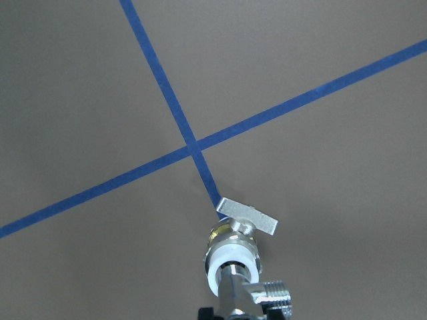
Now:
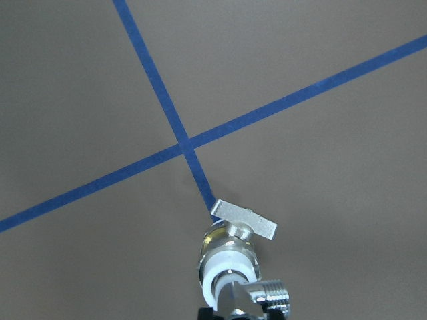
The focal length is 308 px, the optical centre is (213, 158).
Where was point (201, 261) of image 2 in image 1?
[207, 254]
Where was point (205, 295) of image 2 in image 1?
[210, 283]
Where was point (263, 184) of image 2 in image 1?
[266, 183]
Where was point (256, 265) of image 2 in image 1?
[258, 258]
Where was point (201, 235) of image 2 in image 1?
[208, 231]
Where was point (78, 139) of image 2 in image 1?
[93, 142]
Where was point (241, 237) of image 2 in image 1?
[244, 232]
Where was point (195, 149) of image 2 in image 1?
[202, 151]
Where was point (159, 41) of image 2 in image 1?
[168, 50]
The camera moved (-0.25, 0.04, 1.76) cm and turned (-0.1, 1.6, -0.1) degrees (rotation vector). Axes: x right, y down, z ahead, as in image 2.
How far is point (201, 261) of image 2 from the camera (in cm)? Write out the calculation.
Same point in image 1: (207, 254)
Lens distortion: small
With the camera's turn undone = (207, 254) rotated by (0.1, -1.6, 0.1) degrees = (198, 253)
Shift in y = 253 - 261 = -8 px, too small to triangulate
Estimated depth ≈ 19.9 cm
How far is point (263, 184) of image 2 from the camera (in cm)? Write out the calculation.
Same point in image 1: (266, 183)
Lens distortion: small
With the camera's turn undone = (266, 183) rotated by (0.1, -1.6, 0.1) degrees = (257, 182)
Shift in x = 257 - 263 = -6 px, too small to triangulate
Estimated depth ≈ 26.8 cm
